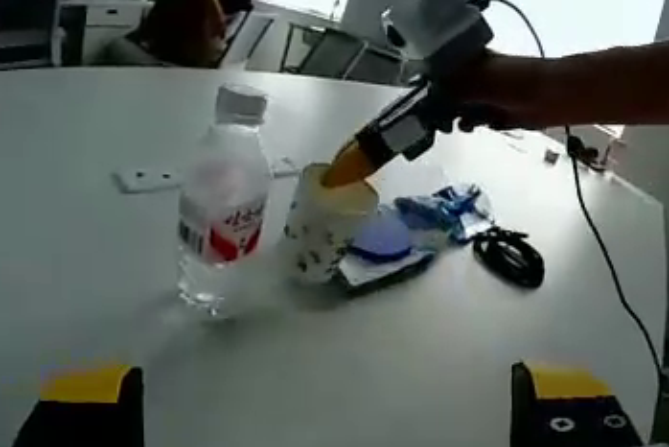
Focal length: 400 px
A graduated filter darkens the photo progressively toward its bottom edge. Which of the paper cup located at (326, 219) or the cap located at (242, 104) gets darkened more?

The paper cup.

Pushing it toward the image centre, which direction does the bottle located at (225, 190) go: left or right?

Right.

If you flipped this picture across its vertical axis, on which side of the paper cup located at (326, 219) would the bottle located at (225, 190) be: right or left?

Right.

If the items were numbered upward starting from the bottom of the picture, which of the cap located at (242, 104) or the bottle located at (225, 190) gets the larger number?

The cap.

